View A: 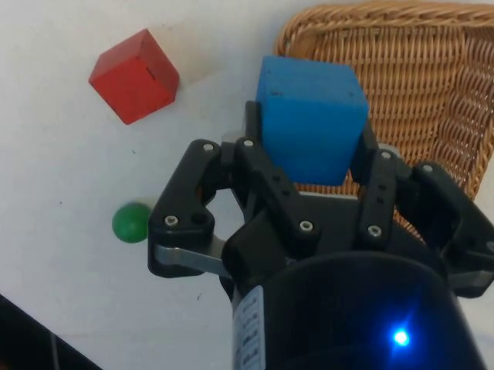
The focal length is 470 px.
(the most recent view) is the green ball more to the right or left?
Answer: left
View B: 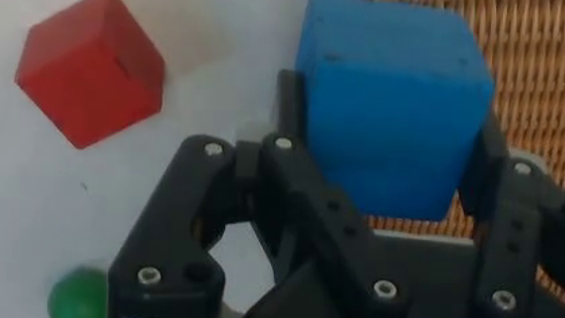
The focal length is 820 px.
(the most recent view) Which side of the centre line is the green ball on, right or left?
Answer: left
